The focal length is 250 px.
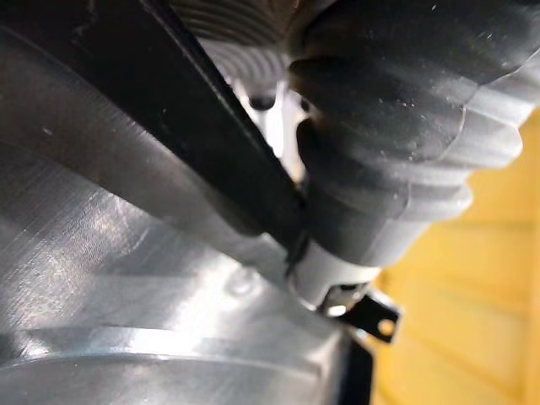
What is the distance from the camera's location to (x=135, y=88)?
7.6 cm

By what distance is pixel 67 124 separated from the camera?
7.6 cm

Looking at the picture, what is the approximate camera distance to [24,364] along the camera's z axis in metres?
0.067

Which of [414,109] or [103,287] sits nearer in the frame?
[414,109]

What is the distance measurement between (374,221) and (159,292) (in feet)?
0.276

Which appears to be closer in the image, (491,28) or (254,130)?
(491,28)

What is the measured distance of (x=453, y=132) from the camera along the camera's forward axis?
0.198 ft

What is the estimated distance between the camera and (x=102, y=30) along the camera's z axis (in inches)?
2.74

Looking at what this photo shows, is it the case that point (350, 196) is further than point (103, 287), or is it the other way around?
point (103, 287)

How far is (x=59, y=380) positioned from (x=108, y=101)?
86 mm

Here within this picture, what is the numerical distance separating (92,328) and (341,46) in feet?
0.377

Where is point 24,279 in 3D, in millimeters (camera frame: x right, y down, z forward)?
(-73, 20, 74)

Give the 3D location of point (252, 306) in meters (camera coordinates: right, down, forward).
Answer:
(-0.012, 0.047, 0.124)

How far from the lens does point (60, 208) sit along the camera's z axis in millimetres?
82

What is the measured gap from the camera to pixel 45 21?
6.1 centimetres

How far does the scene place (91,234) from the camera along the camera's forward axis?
87mm

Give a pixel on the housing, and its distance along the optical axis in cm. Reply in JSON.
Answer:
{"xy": [127, 278], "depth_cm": 9.5}

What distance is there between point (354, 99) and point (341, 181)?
2.0 cm
